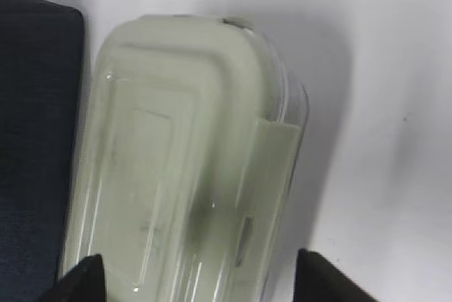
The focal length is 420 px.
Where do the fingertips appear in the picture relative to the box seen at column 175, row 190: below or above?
The fingertips appear below the box seen at column 175, row 190 in the picture.
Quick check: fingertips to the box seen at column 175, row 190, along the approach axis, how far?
Counting only the direction the gripper points, the box seen at column 175, row 190 is ahead of the jaw tips by 50 mm.
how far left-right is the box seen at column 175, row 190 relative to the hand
The arm's lateral step to align the jaws with the box seen at column 175, row 190 is 8 mm left.
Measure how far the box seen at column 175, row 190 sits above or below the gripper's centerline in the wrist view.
The up/down move of the end effector in its own frame that lines it up with the box seen at column 175, row 190 is 6 mm up.
